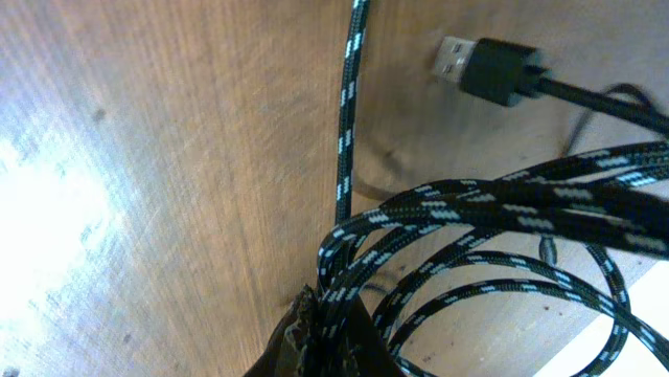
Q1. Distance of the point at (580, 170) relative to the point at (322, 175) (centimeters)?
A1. 7.6 cm

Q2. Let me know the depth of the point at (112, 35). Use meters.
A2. 0.074 m

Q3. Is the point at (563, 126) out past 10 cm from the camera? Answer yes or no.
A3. yes

